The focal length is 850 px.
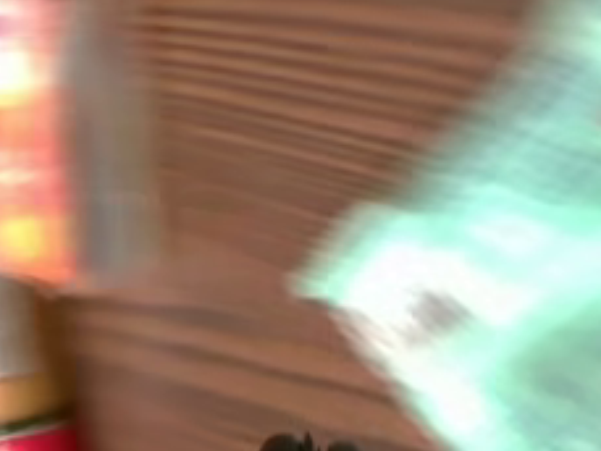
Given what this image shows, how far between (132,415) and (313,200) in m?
0.118

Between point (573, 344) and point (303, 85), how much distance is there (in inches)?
2.87

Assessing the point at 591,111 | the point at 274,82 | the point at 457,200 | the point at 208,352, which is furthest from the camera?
the point at 208,352

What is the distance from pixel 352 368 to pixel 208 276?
48 millimetres

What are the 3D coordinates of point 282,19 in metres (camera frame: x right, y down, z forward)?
(-0.004, -0.042, 0.172)

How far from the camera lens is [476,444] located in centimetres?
17.0

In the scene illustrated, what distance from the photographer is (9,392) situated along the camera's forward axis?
26.7 centimetres

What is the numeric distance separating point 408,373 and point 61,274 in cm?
8.9

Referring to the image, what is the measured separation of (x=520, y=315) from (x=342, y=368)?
51 mm

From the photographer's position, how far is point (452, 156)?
154 millimetres

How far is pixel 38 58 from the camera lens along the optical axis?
19.2 centimetres

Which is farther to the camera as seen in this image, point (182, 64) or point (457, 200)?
point (182, 64)

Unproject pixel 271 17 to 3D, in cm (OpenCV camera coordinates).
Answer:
(-0.6, -4.3, 17.4)

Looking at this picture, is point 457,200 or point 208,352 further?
point 208,352

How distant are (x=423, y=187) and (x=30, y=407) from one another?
0.166 m

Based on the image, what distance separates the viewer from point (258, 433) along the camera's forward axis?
222 millimetres

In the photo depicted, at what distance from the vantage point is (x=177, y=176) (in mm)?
213

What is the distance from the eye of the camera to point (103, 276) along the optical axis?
21.6cm

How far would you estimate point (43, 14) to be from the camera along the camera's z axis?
0.617ft

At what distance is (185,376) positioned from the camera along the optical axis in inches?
9.40

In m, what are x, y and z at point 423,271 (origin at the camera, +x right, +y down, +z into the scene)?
(0.024, 0.009, 0.167)

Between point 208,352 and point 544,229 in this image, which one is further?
point 208,352

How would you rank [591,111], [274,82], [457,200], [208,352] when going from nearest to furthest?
[591,111], [457,200], [274,82], [208,352]
